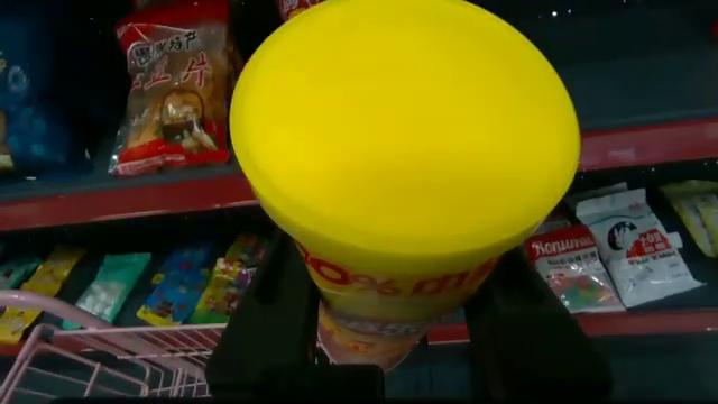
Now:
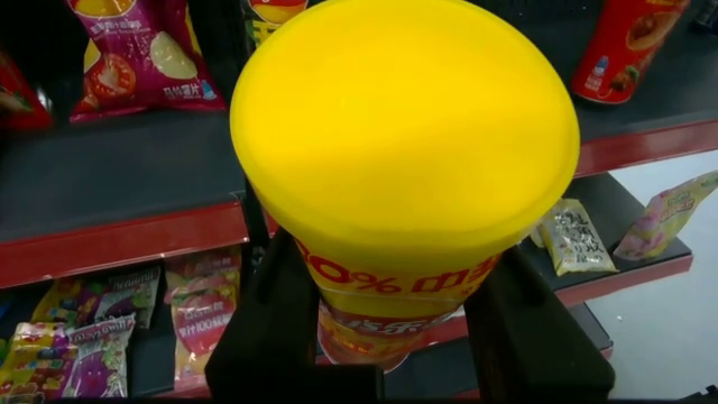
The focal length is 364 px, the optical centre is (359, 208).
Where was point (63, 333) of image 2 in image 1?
[243, 271]
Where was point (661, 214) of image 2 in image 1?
out of view
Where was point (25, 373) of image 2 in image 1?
[219, 294]
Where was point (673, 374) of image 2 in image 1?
out of view
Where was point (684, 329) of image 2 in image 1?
out of view
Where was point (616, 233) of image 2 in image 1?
out of view
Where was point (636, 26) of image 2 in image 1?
out of view
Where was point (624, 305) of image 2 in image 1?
out of view
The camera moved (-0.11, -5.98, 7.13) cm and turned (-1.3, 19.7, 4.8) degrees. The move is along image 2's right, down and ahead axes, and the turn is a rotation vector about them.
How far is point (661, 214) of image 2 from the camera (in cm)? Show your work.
Match in image 1: out of view, so can't triangulate
Estimated depth ~ 70.6 cm
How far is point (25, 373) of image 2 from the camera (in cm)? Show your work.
Match in image 1: (219, 294)
Lens distortion: small
Without the rotation = (219, 294) rotated by (1.3, -19.7, -4.8) degrees = (57, 324)
Parallax in y = 324 - 373 = -49 px
Pixels from centre = 324 - 208 = 116 px
Depth = (focal length * move down - pixels from centre * move ahead) / parallax = (364 * (-5.98) - 116 * 7.13) / (-49) = (-2176.72 - 827.08) / (-49) = -3003.8 / (-49) = 61.3 cm
